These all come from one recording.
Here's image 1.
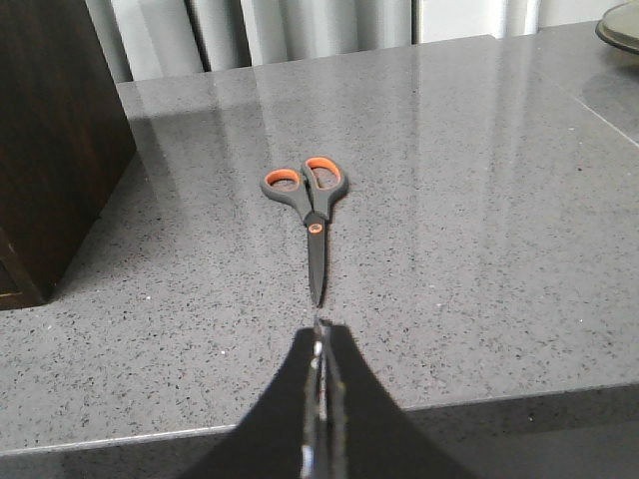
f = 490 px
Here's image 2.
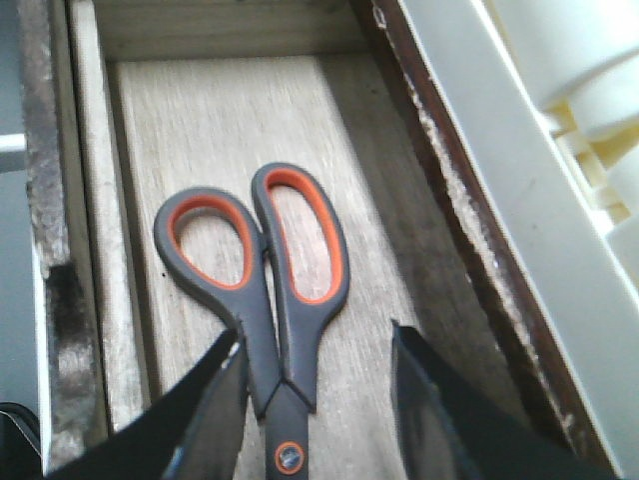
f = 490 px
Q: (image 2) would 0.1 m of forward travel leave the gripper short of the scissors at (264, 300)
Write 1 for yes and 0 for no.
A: 0
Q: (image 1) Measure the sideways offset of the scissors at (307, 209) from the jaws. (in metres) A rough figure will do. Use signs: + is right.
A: -0.01
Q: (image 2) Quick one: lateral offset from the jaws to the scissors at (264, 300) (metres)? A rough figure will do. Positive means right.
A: -0.02
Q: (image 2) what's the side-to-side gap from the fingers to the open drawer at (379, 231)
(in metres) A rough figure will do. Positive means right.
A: 0.03
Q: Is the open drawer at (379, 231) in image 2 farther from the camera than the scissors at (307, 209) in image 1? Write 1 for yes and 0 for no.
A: 0
